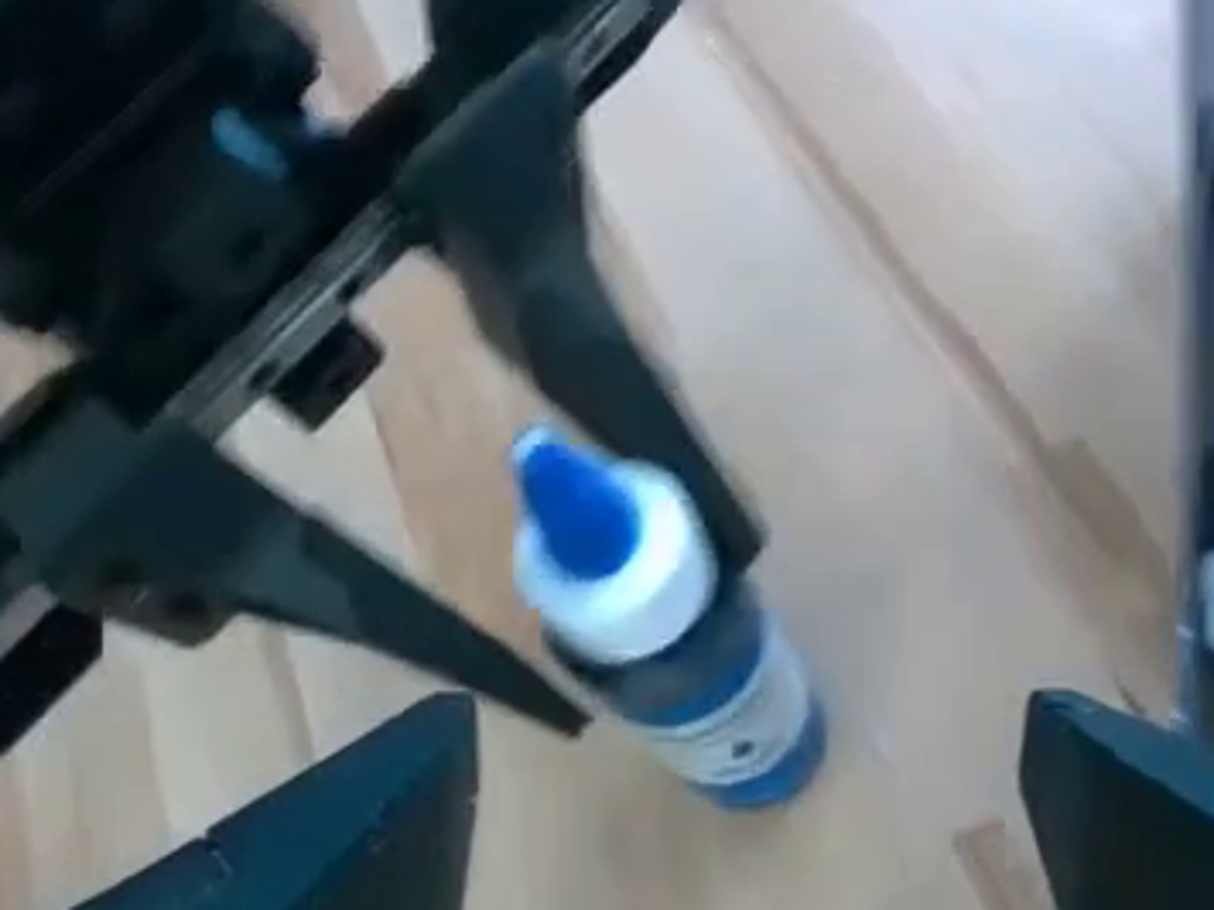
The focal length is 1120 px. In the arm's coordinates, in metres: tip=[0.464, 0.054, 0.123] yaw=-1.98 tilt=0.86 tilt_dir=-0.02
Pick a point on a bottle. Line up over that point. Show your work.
Bottle: at (675, 651)
Going straight down, the gripper lands at: (990, 907)
Gap right in the image: about -0.034 m
Gap up in the image: about 0.033 m
Image right, in the arm's axes = (cos(yaw), sin(yaw)) = (cos(-1.98), sin(-1.98)) = (-0.398, -0.917)
Image up, in the arm's axes = (-sin(yaw), cos(yaw)) = (0.917, -0.398)
Move = gap right * image right + gap up * image up = -0.034 * (-0.398, -0.917) + 0.033 * (0.917, -0.398) = (0.044, 0.018) m
Goal = tip + move = (0.464, 0.054) + (0.044, 0.018) = (0.508, 0.072) m
Length of the move = sqrt(0.044^2 + 0.018^2) = 0.048 m
Lined up already (within 0.02 m)? 0.048 >= 0.02, so no
